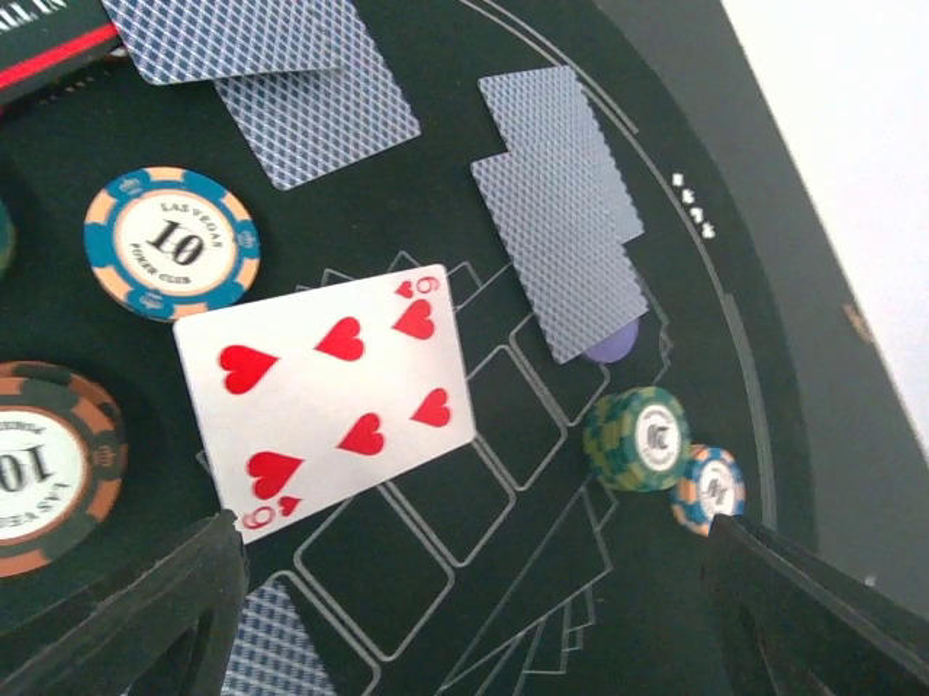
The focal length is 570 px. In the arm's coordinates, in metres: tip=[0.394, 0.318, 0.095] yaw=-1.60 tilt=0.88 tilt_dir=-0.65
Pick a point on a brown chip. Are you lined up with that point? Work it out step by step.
Brown chip: at (37, 464)
Where the gripper would land if lowered straight down: (308, 520)
Offset right in the image ~ -0.064 m
Offset up in the image ~ 0.014 m
Image right, in the arm's axes = (cos(yaw), sin(yaw)) = (cos(-1.60), sin(-1.60)) = (-0.029, -1.000)
Image up, in the arm's axes = (-sin(yaw), cos(yaw)) = (1.000, -0.029)
Move = offset right * image right + offset up * image up = -0.064 * (-0.029, -1.000) + 0.014 * (1.000, -0.029) = (0.016, 0.064) m
Goal = tip + move = (0.394, 0.318) + (0.016, 0.064) = (0.410, 0.382) m
Length of the move = sqrt(0.016**2 + 0.064**2) = 0.066 m
Lined up (within 0.02 m)? 0.066 >= 0.02, so no
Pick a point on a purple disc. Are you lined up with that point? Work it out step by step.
Purple disc: at (617, 345)
Where the gripper would land if lowered straight down: (308, 520)
Offset right in the image ~ 0.128 m
Offset up in the image ~ 0.067 m
Image right, in the arm's axes = (cos(yaw), sin(yaw)) = (cos(-1.60), sin(-1.60)) = (-0.029, -1.000)
Image up, in the arm's axes = (-sin(yaw), cos(yaw)) = (1.000, -0.029)
Move = offset right * image right + offset up * image up = 0.128 * (-0.029, -1.000) + 0.067 * (1.000, -0.029) = (0.063, -0.130) m
Goal = tip + move = (0.394, 0.318) + (0.063, -0.130) = (0.457, 0.188) m
Length of the move = sqrt(0.063**2 + (-0.130)**2) = 0.144 m
Lined up (within 0.02 m)? 0.144 >= 0.02, so no
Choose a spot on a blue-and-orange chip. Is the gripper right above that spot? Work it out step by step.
Blue-and-orange chip: at (172, 242)
Where the gripper would land if lowered straight down: (308, 520)
Offset right in the image ~ -0.045 m
Offset up in the image ~ 0.070 m
Image right, in the arm's axes = (cos(yaw), sin(yaw)) = (cos(-1.60), sin(-1.60)) = (-0.029, -1.000)
Image up, in the arm's axes = (-sin(yaw), cos(yaw)) = (1.000, -0.029)
Move = offset right * image right + offset up * image up = -0.045 * (-0.029, -1.000) + 0.070 * (1.000, -0.029) = (0.071, 0.043) m
Goal = tip + move = (0.394, 0.318) + (0.071, 0.043) = (0.465, 0.361) m
Length of the move = sqrt(0.071**2 + 0.043**2) = 0.083 m
Lined up (within 0.02 m)? 0.083 >= 0.02, so no
